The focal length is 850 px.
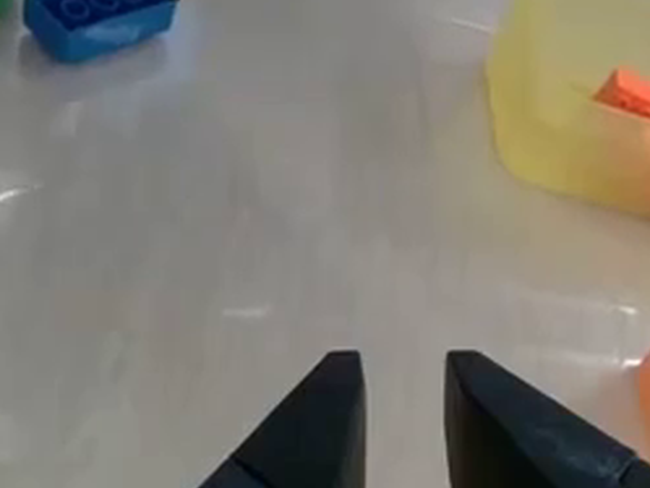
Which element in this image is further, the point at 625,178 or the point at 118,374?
the point at 625,178

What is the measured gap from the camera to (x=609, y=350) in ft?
1.311

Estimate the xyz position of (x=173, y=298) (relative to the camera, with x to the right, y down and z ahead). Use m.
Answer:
(-0.059, 0.022, 0.336)

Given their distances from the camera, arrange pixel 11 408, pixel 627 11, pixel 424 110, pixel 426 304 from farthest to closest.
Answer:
pixel 627 11 → pixel 424 110 → pixel 426 304 → pixel 11 408

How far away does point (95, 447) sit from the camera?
0.289 m

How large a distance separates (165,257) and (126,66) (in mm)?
111

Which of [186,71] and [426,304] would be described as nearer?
[426,304]

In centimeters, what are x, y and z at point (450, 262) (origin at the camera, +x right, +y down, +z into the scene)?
(5.9, 0.9, 39.9)

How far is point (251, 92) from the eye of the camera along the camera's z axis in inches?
16.71

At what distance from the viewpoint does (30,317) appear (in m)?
0.310

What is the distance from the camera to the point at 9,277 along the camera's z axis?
0.317 m

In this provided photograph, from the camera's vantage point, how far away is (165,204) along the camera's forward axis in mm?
363

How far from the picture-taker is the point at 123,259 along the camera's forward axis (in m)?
0.339

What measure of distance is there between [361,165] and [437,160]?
46 mm

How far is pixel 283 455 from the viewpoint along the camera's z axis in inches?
2.95

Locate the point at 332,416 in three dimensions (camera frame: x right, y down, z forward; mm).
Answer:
(1, 17, 84)

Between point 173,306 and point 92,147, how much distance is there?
0.085 meters

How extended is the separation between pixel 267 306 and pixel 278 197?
0.199ft

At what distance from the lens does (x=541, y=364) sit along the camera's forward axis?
0.381m

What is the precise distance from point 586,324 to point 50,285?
24.5cm

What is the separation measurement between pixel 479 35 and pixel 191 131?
0.222 meters

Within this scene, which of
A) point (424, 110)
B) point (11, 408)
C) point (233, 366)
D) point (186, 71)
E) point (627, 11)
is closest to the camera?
point (11, 408)

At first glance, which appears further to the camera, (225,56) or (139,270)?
(225,56)
